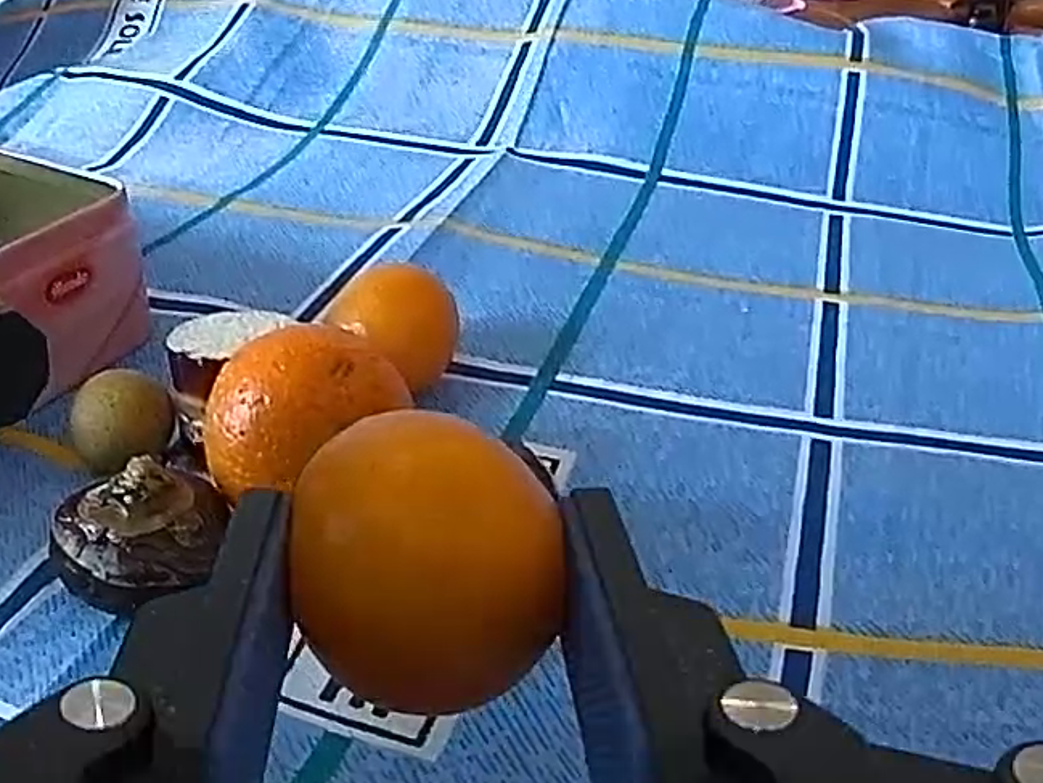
Grasp planning: width of the small orange @ (426, 542)? Tell me briefly.
About 3.1 cm, judging by the image.
Report the depth value at the small orange @ (426, 542). Tell me briefly.
Roughly 10.4 cm from the viewpoint.
